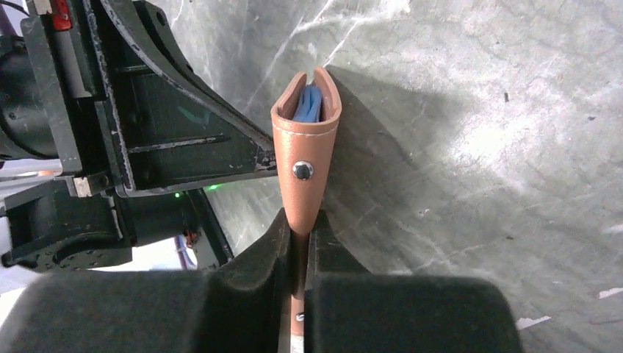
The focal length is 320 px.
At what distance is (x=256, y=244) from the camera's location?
3.86 inches

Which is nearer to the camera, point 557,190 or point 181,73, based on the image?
point 557,190

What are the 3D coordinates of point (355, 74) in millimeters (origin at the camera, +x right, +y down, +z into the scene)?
(17, -45, 142)

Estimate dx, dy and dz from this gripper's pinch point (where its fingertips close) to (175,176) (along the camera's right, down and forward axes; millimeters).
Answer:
(-68, -18, 17)

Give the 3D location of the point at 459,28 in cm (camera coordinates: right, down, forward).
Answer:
(4.6, -4.8, 10.3)

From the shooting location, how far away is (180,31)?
30.5cm

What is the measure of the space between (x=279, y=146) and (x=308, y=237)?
3.4 cm

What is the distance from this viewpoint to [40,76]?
139 millimetres

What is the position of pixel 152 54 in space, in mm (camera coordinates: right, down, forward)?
(-77, -56, 147)

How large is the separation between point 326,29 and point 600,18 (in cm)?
10.2

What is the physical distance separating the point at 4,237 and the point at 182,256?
21.4 cm

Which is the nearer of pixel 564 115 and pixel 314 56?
pixel 564 115

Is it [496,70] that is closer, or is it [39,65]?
[496,70]

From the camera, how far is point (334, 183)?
16.8 cm

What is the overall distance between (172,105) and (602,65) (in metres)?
0.164

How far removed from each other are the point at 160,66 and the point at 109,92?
2.5 centimetres

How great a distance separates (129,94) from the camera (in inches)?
6.02

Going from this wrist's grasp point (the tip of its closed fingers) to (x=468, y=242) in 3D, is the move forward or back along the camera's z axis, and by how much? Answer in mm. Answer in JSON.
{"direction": "back", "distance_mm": 34}

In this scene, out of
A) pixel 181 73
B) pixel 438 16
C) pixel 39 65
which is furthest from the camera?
pixel 181 73

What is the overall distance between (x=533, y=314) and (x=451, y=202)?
43 mm

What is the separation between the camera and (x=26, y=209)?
27.5cm

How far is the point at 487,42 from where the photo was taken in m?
0.097

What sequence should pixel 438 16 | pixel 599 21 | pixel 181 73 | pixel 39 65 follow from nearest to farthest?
pixel 599 21
pixel 438 16
pixel 39 65
pixel 181 73

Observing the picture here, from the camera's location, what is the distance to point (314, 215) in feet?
0.371

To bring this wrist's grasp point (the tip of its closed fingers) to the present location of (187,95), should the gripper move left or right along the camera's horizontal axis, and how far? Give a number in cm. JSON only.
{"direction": "left", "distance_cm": 5.7}

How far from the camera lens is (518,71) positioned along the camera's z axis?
0.092 m

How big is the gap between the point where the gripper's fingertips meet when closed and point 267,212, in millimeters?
91
